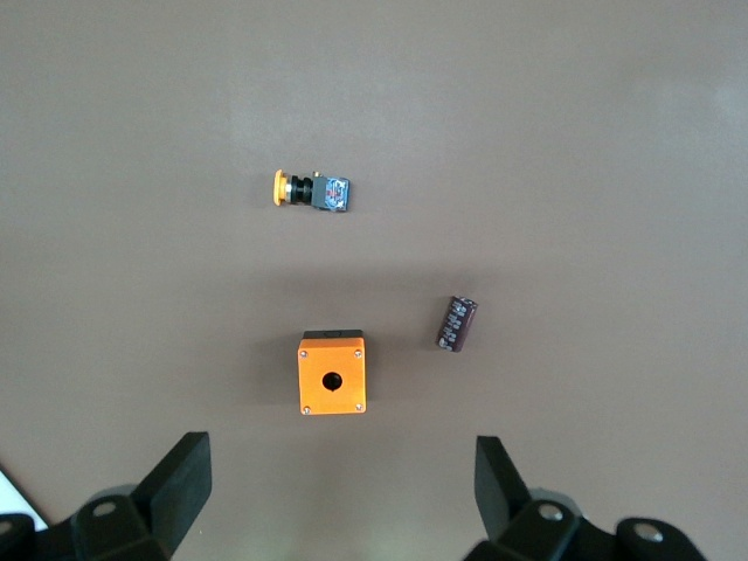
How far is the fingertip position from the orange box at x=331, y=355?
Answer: 32.8 centimetres.
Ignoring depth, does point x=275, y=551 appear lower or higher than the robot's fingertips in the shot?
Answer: Lower.
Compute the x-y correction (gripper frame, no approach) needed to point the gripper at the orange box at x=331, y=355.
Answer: 3.5 centimetres left and 5.7 centimetres down.
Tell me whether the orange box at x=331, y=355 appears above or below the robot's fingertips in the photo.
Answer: Above.
